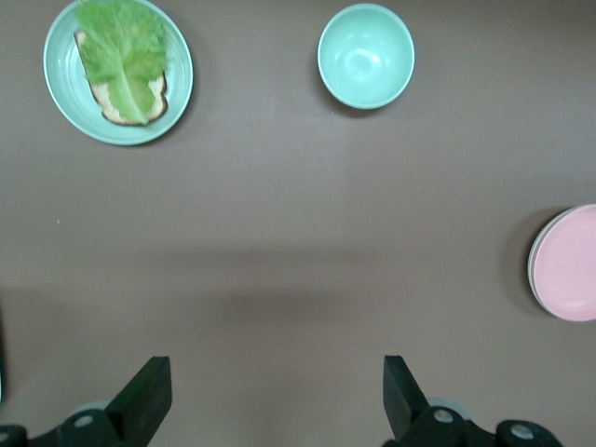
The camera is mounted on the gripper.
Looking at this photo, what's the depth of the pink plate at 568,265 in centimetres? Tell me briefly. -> The depth of the pink plate at 568,265 is 60.0 centimeters.
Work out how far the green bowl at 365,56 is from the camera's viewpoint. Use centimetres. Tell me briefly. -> In camera coordinates, the green bowl at 365,56 has a depth of 52.9 centimeters.
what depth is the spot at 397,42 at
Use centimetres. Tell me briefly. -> The z-distance from the camera to the spot at 397,42 is 50.9 centimeters.
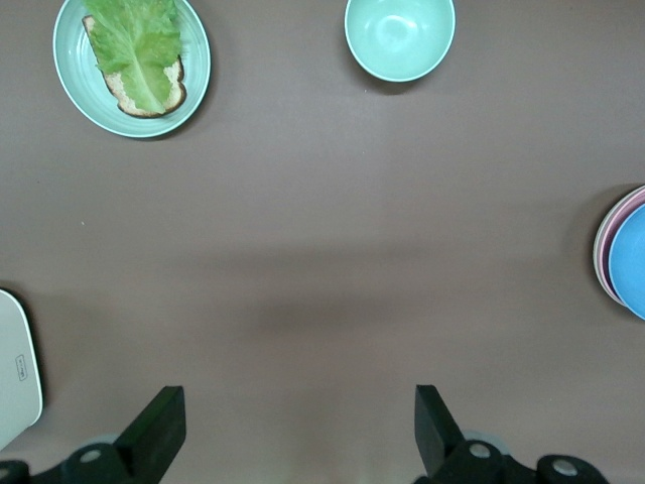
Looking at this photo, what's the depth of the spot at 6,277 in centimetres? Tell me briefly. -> The depth of the spot at 6,277 is 57.8 centimeters.
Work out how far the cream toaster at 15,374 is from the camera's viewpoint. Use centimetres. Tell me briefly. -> In camera coordinates, the cream toaster at 15,374 has a depth of 54.9 centimeters.
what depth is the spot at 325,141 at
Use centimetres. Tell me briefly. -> The z-distance from the camera to the spot at 325,141 is 54.7 centimeters.
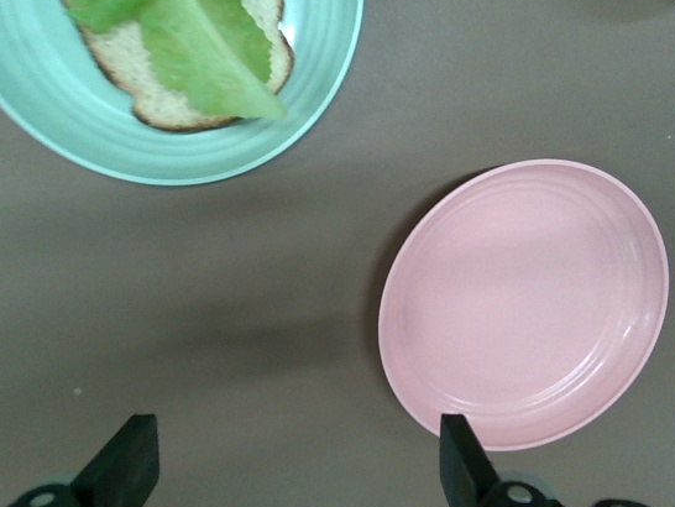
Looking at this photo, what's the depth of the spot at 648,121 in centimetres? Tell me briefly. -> The depth of the spot at 648,121 is 31.2 centimeters.
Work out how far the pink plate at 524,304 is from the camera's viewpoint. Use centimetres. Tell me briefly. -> In camera coordinates, the pink plate at 524,304 has a depth of 32.7 centimeters.
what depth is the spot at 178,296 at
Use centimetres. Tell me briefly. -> The z-distance from the camera to the spot at 178,296 is 29.1 centimeters.
